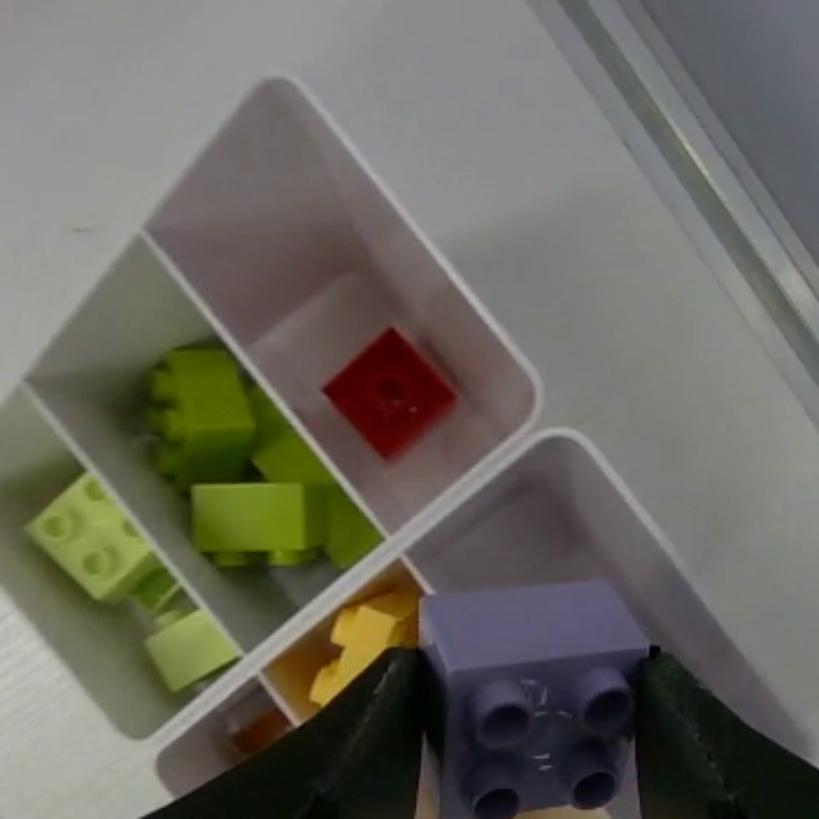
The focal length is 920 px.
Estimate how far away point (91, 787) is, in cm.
32.0
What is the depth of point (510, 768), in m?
0.137
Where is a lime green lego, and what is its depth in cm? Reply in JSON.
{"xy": [82, 529], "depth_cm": 27.4}
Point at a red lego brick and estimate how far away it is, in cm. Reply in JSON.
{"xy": [392, 396], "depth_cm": 30.1}
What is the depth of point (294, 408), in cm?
22.4
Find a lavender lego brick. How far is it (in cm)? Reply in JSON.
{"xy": [538, 661], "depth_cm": 13.0}
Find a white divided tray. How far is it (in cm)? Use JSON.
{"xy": [280, 254], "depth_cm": 26.2}
